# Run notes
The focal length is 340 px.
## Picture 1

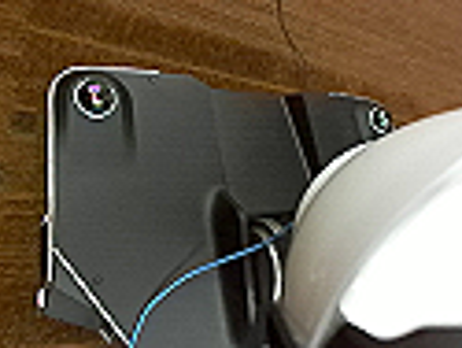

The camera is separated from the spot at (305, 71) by 39.9 in.
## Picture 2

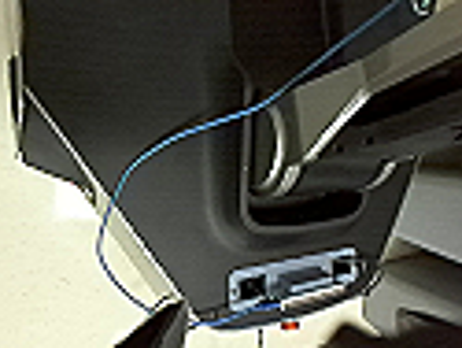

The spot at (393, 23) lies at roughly 21.8 in from the camera.
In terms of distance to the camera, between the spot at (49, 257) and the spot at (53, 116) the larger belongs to the spot at (49, 257).
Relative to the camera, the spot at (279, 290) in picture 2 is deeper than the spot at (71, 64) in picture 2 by 3.7 in.
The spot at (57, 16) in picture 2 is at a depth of 13.7 in.
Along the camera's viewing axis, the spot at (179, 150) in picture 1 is 19.1 in out.
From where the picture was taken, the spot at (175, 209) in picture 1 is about 17.8 in away.
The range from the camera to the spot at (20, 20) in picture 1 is 27.7 in.
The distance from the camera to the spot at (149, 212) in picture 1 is 17.3 in.
